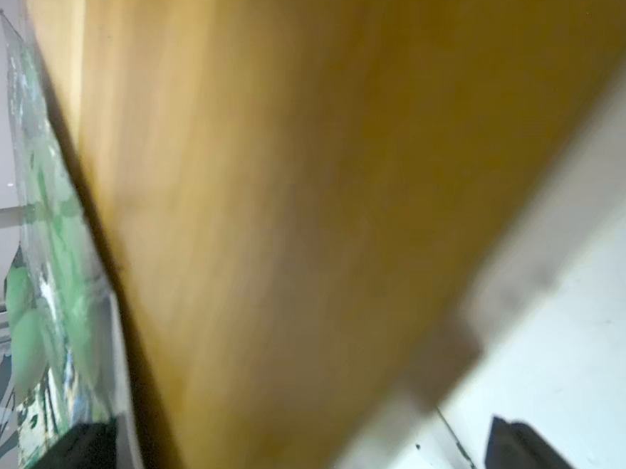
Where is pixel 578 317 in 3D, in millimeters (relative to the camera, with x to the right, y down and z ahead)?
(98, 27, 185)

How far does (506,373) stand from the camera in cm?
21.4

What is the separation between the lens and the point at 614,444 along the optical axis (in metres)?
0.183

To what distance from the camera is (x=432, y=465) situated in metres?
0.260

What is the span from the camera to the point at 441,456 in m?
0.253

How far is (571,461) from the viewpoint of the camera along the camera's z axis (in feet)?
0.649

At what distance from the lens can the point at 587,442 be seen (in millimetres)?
191

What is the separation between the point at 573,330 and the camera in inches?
7.38

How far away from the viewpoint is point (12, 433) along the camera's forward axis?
1.980 ft

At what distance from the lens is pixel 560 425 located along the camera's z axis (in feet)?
0.653

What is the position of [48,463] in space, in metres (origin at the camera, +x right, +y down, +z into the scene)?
(-0.044, 0.035, 0.084)

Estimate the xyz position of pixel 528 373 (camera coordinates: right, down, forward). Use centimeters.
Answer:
(8.7, 5.1, 20.6)
